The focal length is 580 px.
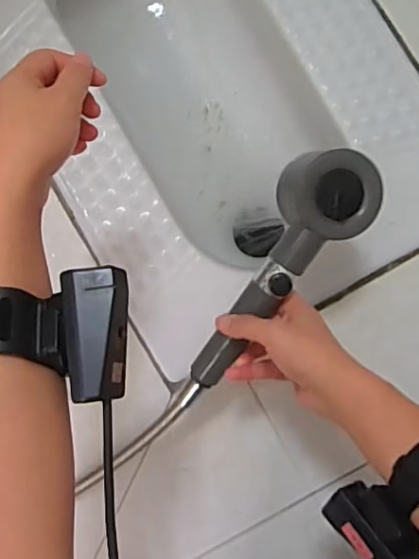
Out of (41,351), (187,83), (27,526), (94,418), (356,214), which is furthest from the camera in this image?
(187,83)

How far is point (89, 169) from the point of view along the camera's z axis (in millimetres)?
629

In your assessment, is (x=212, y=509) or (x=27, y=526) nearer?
(x=27, y=526)

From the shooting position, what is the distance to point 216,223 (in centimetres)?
81.5

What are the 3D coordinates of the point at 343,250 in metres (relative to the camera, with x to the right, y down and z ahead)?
(0.137, -0.031, 0.622)

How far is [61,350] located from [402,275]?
1.460 ft

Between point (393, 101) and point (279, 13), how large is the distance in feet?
0.518

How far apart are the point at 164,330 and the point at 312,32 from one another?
36.9 centimetres

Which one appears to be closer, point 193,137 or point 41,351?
point 41,351

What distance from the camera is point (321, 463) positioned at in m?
0.618

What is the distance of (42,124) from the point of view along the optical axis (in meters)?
0.328

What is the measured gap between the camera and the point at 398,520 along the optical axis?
0.380m

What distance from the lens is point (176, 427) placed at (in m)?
0.620

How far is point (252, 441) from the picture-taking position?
626 millimetres

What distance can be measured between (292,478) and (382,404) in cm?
24.5

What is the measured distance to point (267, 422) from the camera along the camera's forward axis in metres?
0.626

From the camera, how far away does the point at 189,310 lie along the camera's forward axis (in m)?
0.617

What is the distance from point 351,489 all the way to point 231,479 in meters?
0.231

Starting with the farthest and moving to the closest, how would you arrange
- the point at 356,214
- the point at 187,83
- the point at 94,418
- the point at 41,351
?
the point at 187,83, the point at 94,418, the point at 356,214, the point at 41,351

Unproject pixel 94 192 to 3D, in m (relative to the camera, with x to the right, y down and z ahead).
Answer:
(-0.129, -0.097, 0.629)

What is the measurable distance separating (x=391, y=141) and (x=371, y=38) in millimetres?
117

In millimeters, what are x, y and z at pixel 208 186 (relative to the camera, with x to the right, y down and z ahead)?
(-3, -127, 794)

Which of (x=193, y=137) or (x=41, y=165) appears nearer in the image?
(x=41, y=165)
